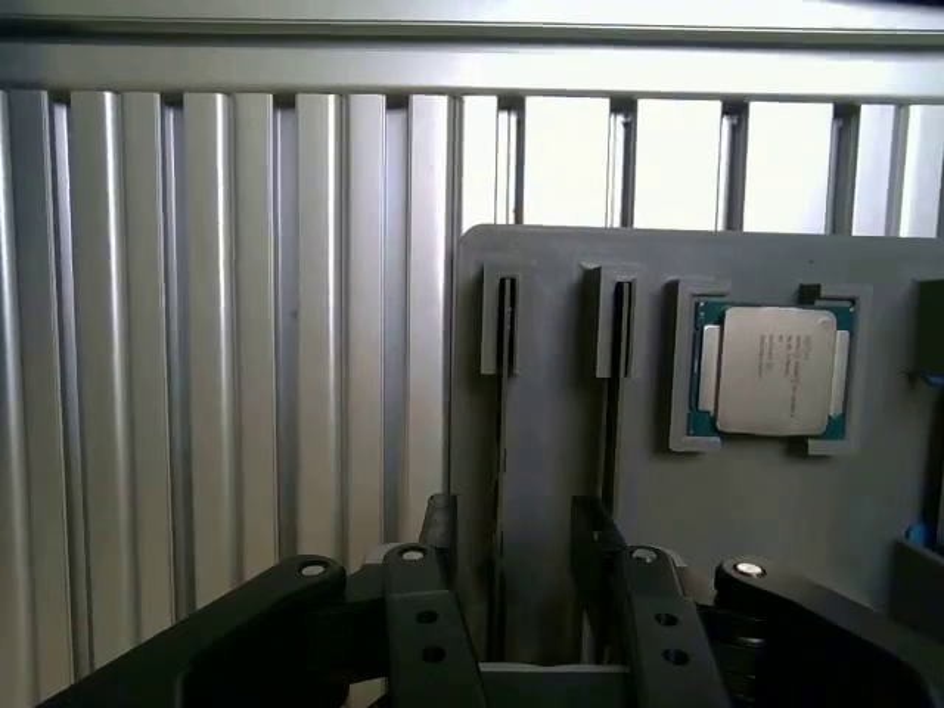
Could you tell me whether the processor chip @ [778, 350] would fit into a gap 0.018 m wide? Return JSON.
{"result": false}

